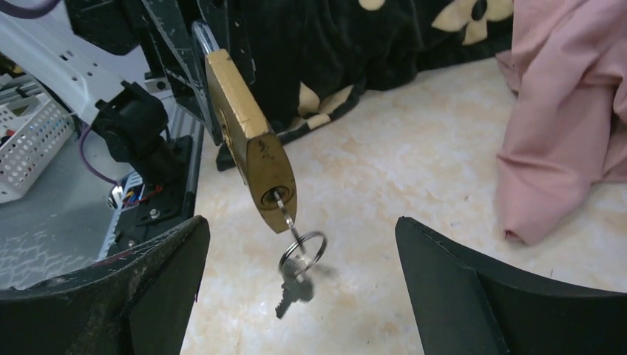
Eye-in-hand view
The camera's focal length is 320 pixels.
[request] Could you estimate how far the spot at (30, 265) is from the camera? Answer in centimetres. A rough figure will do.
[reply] 45cm.
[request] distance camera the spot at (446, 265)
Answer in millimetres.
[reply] 97mm.
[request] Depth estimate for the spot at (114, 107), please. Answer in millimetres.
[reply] 409mm.
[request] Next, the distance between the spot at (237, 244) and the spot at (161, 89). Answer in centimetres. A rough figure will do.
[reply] 22cm.
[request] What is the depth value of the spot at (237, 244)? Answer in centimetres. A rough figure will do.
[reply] 39cm.
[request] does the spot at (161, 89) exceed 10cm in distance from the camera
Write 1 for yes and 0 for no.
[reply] 1
